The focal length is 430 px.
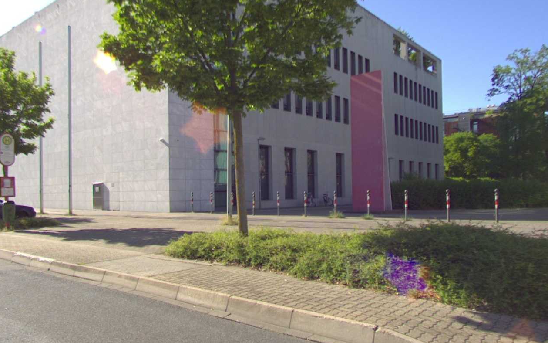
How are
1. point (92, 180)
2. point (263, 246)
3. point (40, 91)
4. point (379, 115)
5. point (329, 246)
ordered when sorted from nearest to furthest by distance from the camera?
point (329, 246)
point (263, 246)
point (40, 91)
point (379, 115)
point (92, 180)

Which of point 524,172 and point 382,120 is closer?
point 382,120

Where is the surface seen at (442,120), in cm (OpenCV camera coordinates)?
(2306, -671, 6131)

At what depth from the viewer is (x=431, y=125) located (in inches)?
2285

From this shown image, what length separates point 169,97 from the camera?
23888 millimetres

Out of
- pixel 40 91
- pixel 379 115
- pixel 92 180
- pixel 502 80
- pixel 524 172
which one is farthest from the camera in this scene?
pixel 502 80

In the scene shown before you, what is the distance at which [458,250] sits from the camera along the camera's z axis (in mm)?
5810

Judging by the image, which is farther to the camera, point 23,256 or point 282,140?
point 282,140

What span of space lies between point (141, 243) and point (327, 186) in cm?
2684

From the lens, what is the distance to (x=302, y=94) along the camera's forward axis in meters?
8.32

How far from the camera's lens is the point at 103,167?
27766 mm

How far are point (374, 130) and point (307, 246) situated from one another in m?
16.3

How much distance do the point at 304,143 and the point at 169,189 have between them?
13.9 meters

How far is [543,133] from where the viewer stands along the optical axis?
4429cm

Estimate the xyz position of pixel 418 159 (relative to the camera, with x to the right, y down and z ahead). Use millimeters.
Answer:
(17351, -1345, 53547)

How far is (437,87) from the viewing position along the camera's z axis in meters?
60.6

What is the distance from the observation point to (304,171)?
112 ft

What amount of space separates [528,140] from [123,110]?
38.5 meters

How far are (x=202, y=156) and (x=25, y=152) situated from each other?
34.8 ft

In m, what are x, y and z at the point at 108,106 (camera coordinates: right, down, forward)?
(-10.71, -4.09, 27.56)

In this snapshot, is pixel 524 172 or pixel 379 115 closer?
pixel 379 115

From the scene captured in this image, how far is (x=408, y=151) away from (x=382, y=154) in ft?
101

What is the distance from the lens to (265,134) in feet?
100
